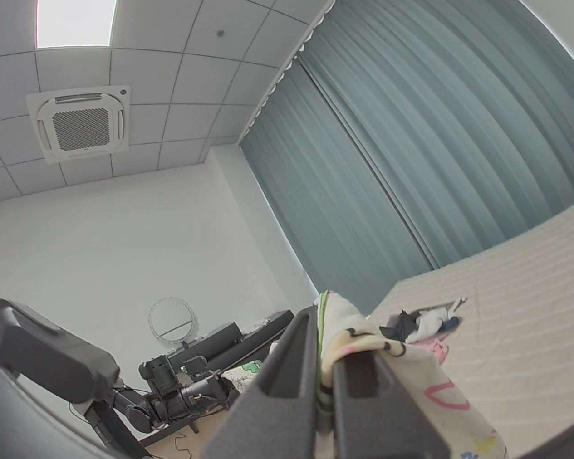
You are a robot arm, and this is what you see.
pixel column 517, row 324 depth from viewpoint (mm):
566
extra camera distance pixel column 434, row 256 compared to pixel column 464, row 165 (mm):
406
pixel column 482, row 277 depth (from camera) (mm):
1008
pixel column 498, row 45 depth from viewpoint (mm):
852
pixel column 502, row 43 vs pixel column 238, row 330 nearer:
pixel column 502, row 43
